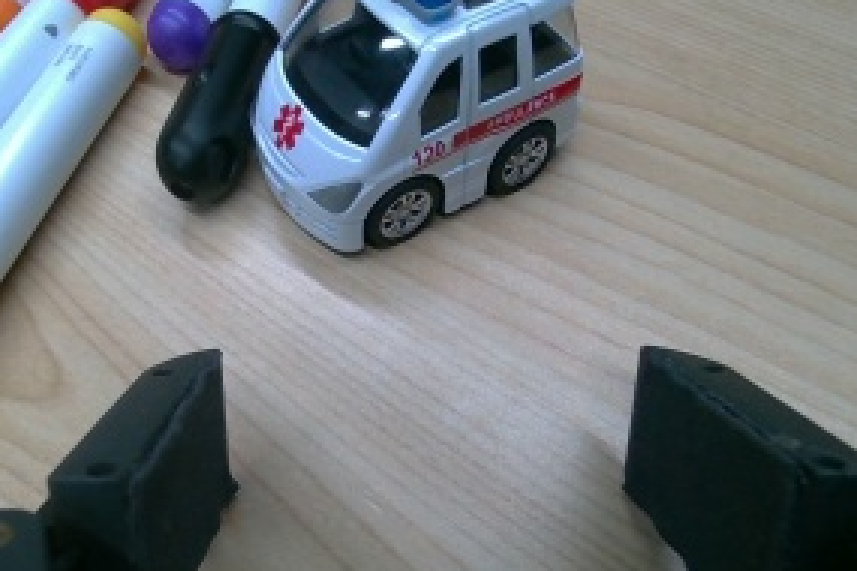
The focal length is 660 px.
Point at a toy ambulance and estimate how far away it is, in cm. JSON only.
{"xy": [419, 94], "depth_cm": 10.6}
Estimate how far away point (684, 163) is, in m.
0.14
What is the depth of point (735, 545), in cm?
6.9
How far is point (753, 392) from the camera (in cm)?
7.5
